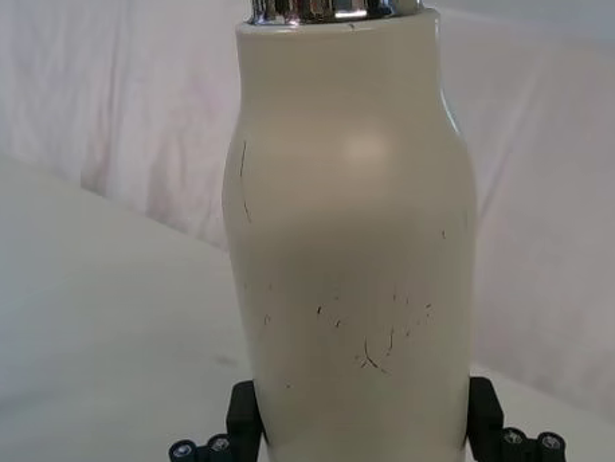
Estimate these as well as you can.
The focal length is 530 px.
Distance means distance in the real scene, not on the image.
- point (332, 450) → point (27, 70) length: 87.9 cm
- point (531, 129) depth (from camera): 48.2 cm
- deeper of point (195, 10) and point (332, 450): Point (195, 10)
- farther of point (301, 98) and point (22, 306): Point (22, 306)
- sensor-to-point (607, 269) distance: 47.2 cm
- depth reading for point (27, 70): 83.9 cm
